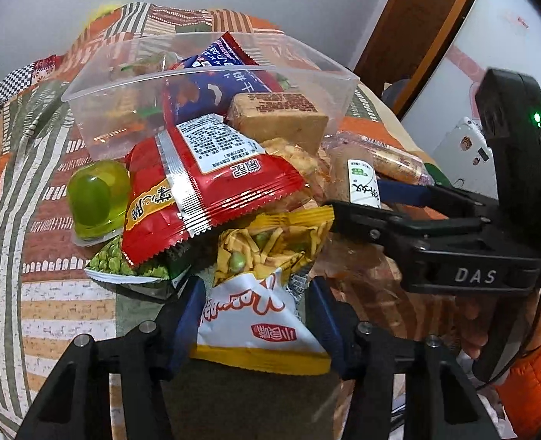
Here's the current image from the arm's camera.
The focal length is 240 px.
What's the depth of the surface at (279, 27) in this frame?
about 136.8 centimetres

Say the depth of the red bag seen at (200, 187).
about 10.5 centimetres

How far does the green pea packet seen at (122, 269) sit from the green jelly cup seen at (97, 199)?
about 4.4 centimetres

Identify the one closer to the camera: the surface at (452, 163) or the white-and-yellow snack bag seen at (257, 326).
the white-and-yellow snack bag seen at (257, 326)

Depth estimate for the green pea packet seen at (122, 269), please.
about 9.8 centimetres

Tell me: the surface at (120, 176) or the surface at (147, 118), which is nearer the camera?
the surface at (120, 176)

